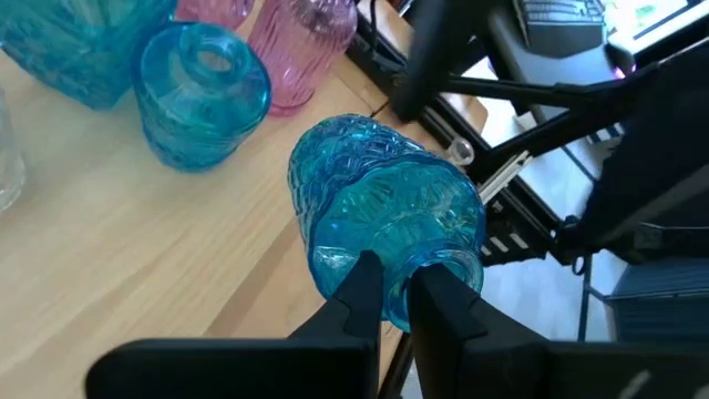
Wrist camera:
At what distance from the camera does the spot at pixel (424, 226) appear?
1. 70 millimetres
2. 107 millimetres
2

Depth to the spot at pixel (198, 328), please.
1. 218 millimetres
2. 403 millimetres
1

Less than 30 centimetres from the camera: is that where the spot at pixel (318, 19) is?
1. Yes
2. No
1

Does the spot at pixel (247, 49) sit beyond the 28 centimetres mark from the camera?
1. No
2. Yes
1

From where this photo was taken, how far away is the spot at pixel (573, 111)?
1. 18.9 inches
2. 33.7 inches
1

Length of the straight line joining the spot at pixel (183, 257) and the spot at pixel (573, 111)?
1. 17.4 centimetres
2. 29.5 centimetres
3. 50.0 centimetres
3

